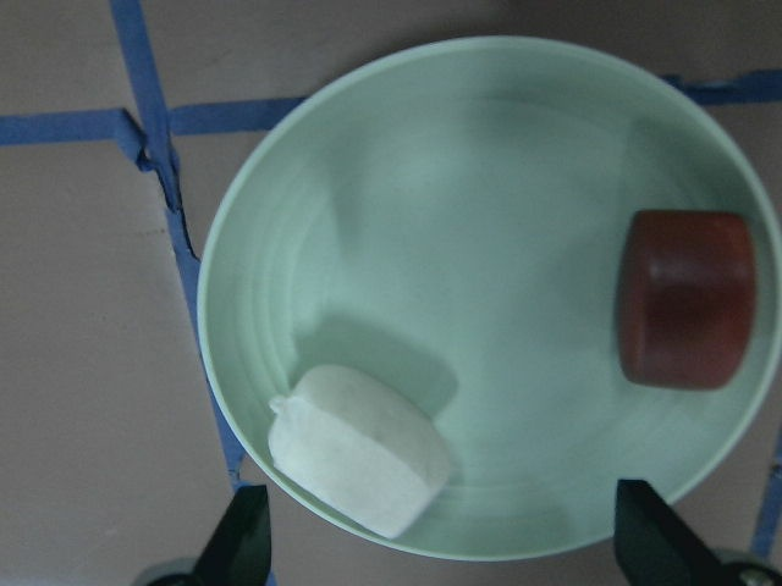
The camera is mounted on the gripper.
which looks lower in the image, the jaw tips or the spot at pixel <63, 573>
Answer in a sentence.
In the image, the spot at pixel <63, 573> appears lower than the jaw tips.
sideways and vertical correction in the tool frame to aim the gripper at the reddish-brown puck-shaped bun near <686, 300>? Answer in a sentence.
Move the gripper 7.3 cm to the right and 5.5 cm up.
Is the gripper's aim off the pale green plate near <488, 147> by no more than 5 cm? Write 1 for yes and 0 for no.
0
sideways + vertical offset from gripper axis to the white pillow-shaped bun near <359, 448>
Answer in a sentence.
The in-plane displacement between the gripper axis and the white pillow-shaped bun near <359, 448> amounts to 2.4 cm to the left and 0.2 cm up.
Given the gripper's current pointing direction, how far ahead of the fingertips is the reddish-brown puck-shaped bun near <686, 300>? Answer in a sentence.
Only counting the approach direction, the reddish-brown puck-shaped bun near <686, 300> is forward of the fingertip plane by 1.3 cm.
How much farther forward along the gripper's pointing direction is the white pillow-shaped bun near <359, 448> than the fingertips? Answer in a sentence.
The forward distance from the fingertips along the approach axis to the white pillow-shaped bun near <359, 448> is 3.1 cm.
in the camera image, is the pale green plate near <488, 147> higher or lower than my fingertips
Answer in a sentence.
In the camera image, the pale green plate near <488, 147> appears higher than the fingertips.
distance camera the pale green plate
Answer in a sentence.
The range from the camera to the pale green plate is 18.6 cm.
